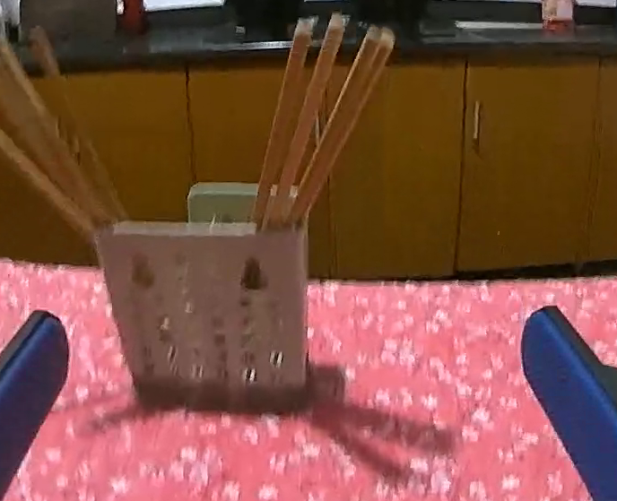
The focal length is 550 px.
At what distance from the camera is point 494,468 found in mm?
319

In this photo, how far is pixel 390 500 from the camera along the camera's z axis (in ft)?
1.00

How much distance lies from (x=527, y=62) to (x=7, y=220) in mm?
1667

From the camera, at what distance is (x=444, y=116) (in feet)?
4.74

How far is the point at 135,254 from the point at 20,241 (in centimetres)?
156.9

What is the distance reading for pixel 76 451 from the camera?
13.07 inches

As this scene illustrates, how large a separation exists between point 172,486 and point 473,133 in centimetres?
135.4

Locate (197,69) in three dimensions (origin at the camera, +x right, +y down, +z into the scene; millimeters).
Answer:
(-298, -481, 1400)

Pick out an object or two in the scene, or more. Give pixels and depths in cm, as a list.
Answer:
- holder (214, 310): 34.3 cm

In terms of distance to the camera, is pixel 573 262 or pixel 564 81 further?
pixel 573 262

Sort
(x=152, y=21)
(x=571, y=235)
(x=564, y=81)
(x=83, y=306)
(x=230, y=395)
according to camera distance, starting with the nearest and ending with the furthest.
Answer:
(x=230, y=395), (x=83, y=306), (x=564, y=81), (x=571, y=235), (x=152, y=21)

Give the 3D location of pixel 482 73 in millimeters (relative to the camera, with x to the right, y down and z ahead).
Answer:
(475, -467, 1388)

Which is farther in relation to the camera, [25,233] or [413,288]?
[25,233]

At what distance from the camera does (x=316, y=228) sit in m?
1.60

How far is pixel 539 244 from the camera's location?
1615 mm

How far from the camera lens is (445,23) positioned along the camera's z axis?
171.7cm

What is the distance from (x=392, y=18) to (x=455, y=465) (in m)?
1.51

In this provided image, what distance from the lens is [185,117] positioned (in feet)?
4.78
